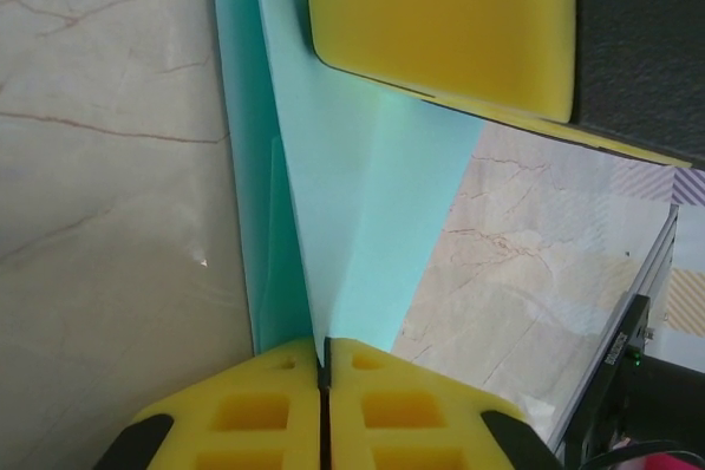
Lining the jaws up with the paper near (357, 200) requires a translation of 0.7 centimetres to the right and 2.6 centimetres up.
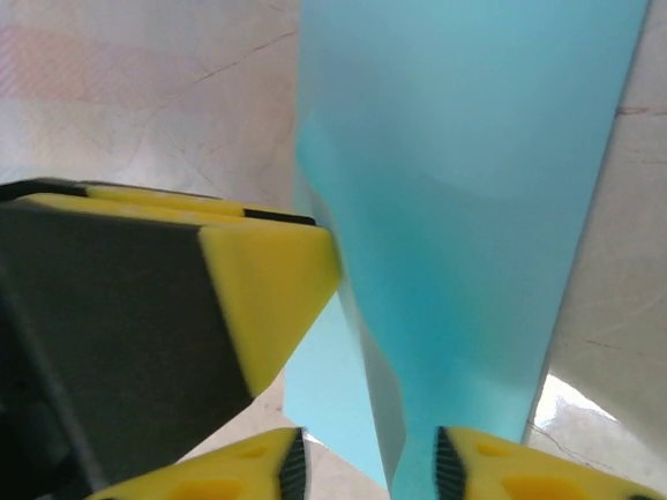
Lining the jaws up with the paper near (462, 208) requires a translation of 2.3 centimetres to the right and 3.8 centimetres up.
